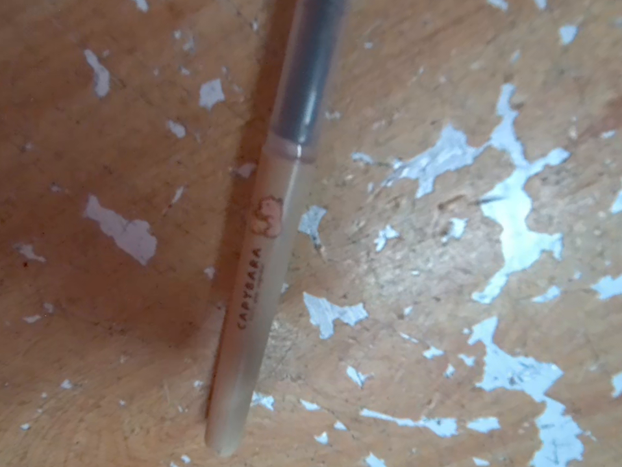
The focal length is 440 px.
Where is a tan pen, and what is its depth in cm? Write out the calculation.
Location: (288, 154)
Opposite edges: (258, 170), (310, 182)
Size in pixels = sqrt((310 - 258)^2 + (182 - 170)^2) = 53 px
True size: about 1.1 cm
Distance from the camera = focal length * true size / size in pixels = 440 * 1.1 / 53 = 9.1 cm
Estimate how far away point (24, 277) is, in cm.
11.2
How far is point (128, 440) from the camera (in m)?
0.132
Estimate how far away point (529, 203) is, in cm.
10.4
